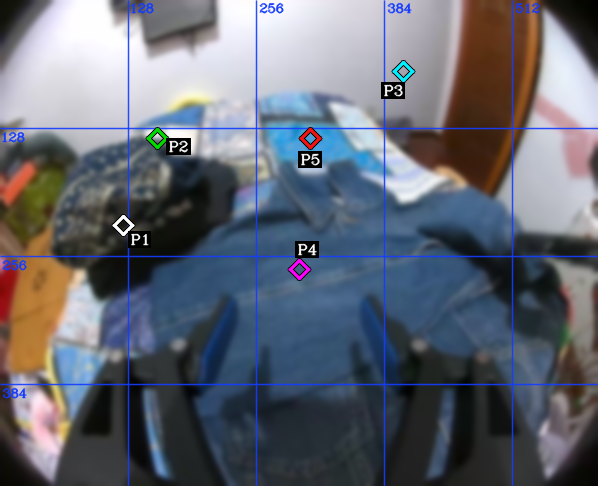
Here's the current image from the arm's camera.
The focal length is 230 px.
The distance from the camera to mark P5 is 0.529 m.
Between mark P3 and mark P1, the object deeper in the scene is mark P3.
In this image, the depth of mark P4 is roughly 0.244 m.
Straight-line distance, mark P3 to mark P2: 1.690 m.
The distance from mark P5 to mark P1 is 0.462 m.
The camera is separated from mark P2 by 0.448 m.
